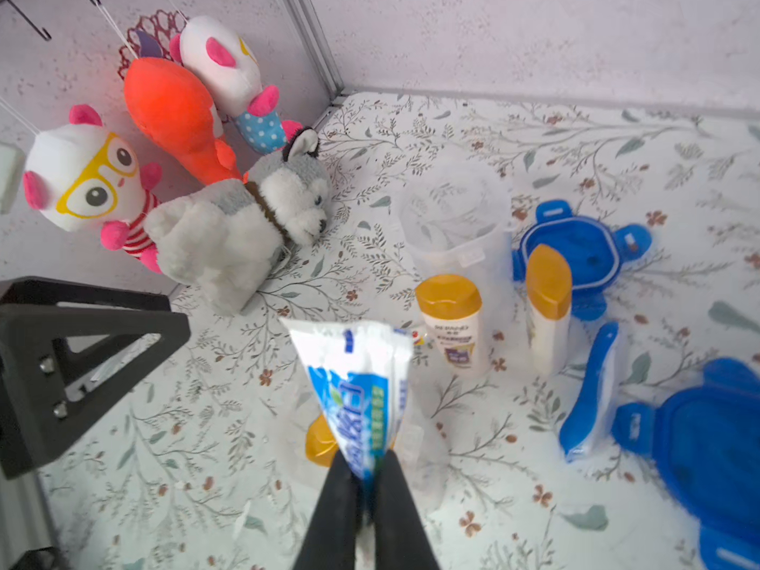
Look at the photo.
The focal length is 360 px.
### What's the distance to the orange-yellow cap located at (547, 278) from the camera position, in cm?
about 21.8 centimeters

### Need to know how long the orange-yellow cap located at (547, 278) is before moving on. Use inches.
about 1.7 inches

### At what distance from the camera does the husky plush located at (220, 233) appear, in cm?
about 41.4 centimeters

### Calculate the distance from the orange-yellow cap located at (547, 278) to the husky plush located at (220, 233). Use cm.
about 34.1 centimeters

